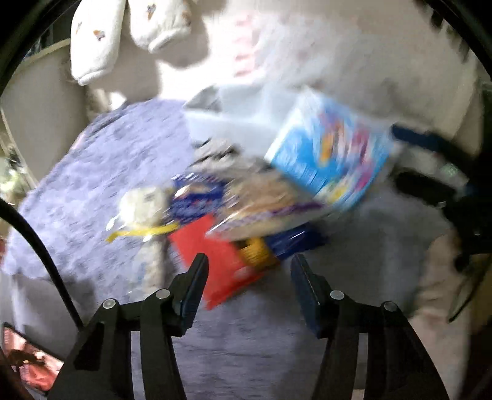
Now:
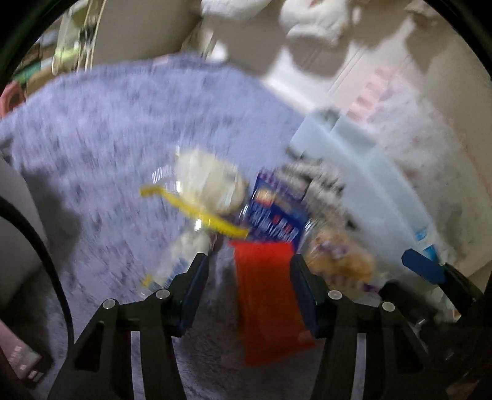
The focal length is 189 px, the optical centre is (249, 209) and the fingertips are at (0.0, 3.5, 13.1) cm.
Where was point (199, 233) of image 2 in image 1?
[151, 243]
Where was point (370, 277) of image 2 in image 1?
[301, 197]
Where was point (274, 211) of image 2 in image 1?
[192, 197]
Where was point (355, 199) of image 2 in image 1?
[258, 146]
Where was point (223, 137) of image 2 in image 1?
[145, 167]
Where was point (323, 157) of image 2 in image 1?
[212, 134]
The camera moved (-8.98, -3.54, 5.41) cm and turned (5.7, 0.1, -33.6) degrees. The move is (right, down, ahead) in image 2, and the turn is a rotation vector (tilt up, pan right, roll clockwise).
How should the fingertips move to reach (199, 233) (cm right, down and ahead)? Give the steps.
In image 1: (151, 243)
Lens distortion: too large to triangulate
Estimated depth: about 15.3 cm
Right of the camera: about -4.2 cm
Down from the camera: about 2.0 cm
From the fingertips = (right, down, depth) - fingertips = (-4.2, 2.0, 15.3) - (0.0, 3.5, 13.1) = (-4.2, -1.5, 2.2) cm
Is that point where the fingertips would close? no
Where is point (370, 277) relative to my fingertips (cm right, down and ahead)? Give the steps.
In image 1: (301, 197)
Lens distortion: too large to triangulate
Estimated depth: about 16.7 cm
Right of the camera: about 13.2 cm
Down from the camera: about 7.4 cm
From the fingertips = (right, down, depth) - fingertips = (13.2, 7.4, 16.7) - (0.0, 3.5, 13.1) = (13.2, 3.9, 3.6) cm
Is that point where the fingertips would close? no
